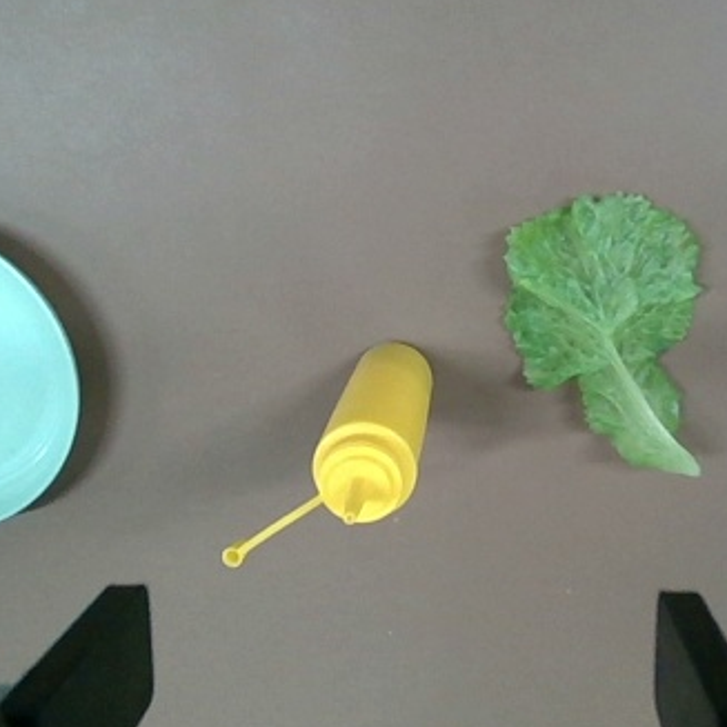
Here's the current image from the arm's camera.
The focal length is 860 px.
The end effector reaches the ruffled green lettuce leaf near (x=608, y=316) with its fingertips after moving 9.3 centimeters right, 1.1 centimeters up and 32.8 centimeters forward.
